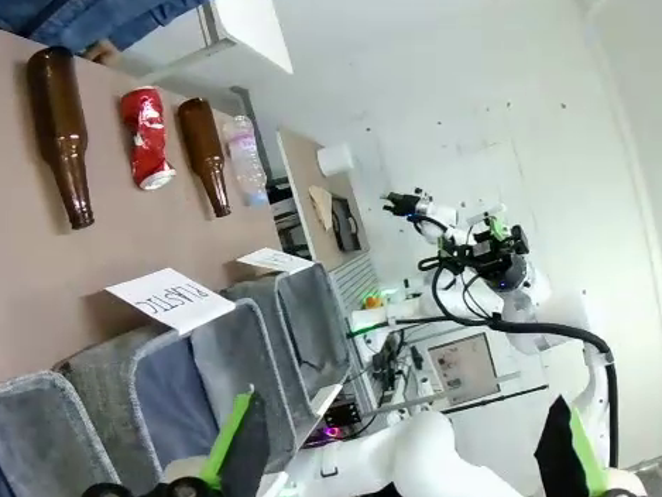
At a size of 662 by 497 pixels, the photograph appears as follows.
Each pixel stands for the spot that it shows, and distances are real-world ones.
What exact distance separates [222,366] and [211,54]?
103.0cm

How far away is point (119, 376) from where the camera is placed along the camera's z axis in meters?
0.383

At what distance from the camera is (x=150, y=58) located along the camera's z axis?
2.489 metres

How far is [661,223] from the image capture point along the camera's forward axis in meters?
2.972

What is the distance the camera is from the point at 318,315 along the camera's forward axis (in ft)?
3.242

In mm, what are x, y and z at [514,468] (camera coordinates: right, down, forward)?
(1352, 1623, 3385)

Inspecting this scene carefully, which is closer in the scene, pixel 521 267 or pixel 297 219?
pixel 521 267

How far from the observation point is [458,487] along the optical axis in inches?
30.89

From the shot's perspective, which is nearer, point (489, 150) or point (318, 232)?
point (318, 232)

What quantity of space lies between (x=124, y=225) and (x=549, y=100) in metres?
3.528

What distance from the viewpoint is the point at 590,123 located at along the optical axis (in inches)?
131.08

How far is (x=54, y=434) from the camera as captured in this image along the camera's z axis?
33.0cm

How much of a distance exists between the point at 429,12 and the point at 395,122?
88.3cm

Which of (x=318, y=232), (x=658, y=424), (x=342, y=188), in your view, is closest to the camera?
(x=318, y=232)

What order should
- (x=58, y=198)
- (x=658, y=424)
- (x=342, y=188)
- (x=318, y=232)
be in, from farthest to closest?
(x=658, y=424) > (x=342, y=188) > (x=318, y=232) > (x=58, y=198)

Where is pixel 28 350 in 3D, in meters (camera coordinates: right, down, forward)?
(-0.270, 0.085, 0.394)

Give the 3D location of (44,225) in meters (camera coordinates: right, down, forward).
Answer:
(-0.285, -0.027, 0.455)

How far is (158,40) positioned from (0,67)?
2.164m

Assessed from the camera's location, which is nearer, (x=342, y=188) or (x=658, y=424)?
(x=342, y=188)

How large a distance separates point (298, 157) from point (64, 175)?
1675 millimetres

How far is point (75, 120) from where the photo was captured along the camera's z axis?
47.3 centimetres

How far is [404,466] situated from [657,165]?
299.0 cm

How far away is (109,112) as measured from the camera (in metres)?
0.608
